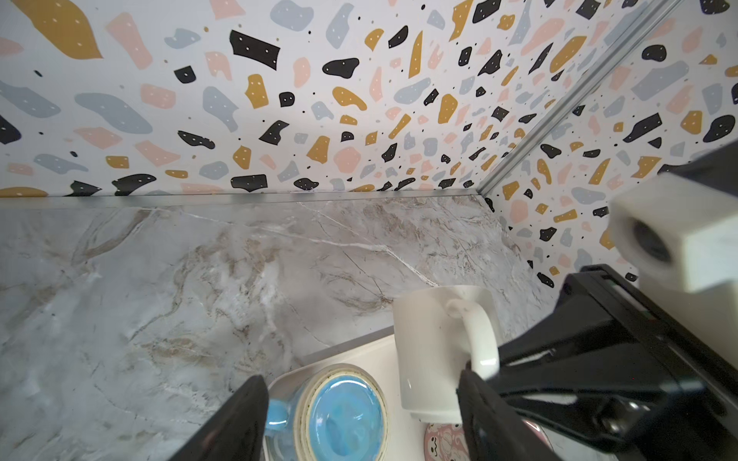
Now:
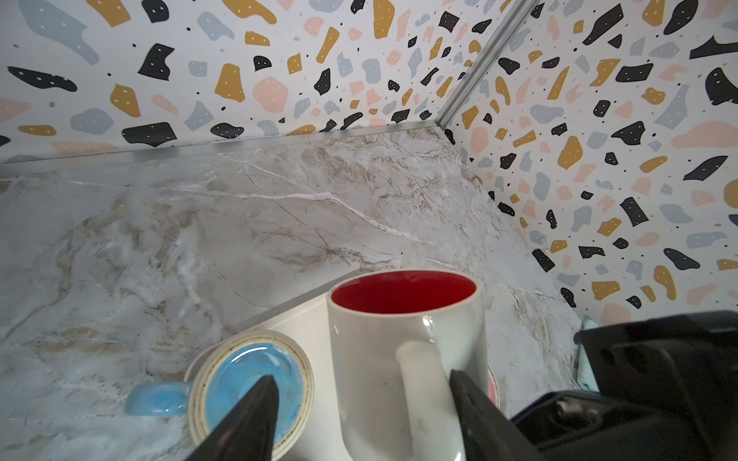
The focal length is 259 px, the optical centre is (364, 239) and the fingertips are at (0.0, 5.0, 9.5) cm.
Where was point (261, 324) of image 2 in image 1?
[328, 359]
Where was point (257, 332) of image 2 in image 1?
[344, 365]
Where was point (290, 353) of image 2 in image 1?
[373, 390]
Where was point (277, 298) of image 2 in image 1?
[338, 337]
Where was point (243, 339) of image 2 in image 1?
[338, 369]
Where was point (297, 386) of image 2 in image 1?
[379, 424]
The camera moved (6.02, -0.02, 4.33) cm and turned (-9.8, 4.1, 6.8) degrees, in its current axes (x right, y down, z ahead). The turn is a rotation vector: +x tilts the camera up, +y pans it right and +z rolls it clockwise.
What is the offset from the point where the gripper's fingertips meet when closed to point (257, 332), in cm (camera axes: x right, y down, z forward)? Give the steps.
Match in image 1: (344, 365)
Lens distortion: small
Corrected for the turn = (344, 365) rotated by (9.8, -4.1, -6.8) degrees = (339, 317)
Shift in x = 339 − 257 = 82 px
Pixels from centre = 339 − 364 = -25 px
Depth = (focal length × move right − pixels from centre × move ahead) / shift = (259 × 6.02 − (-25) × 4.33) / 82 = (1559.18 − (-108.25)) / 82 = 1667.43 / 82 = 20.3 cm
Right of the camera ≈ -8.4 cm
Down from the camera ≈ 6.8 cm
Offset = (right, down, depth) − fingertips = (-8.4, 6.8, 20.3) − (0.0, 5.0, 9.5) = (-8.4, 1.8, 10.8) cm
Between the fingers? no
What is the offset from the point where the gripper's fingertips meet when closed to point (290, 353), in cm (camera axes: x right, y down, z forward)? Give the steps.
Match in image 1: (373, 390)
Lens distortion: small
Corrected for the turn = (373, 390) rotated by (9.8, -4.1, -6.8) degrees = (368, 335)
Shift in x = 368 − 290 = 78 px
Pixels from centre = 368 − 364 = 4 px
Depth = (focal length × move right − pixels from centre × move ahead) / shift = (259 × 6.02 − 4 × 4.33) / 78 = (1559.18 − 17.32) / 78 = 1541.86 / 78 = 19.8 cm
Right of the camera ≈ -5.7 cm
Down from the camera ≈ 8.1 cm
Offset = (right, down, depth) − fingertips = (-5.7, 8.1, 19.8) − (0.0, 5.0, 9.5) = (-5.7, 3.1, 10.3) cm
Between the fingers? no
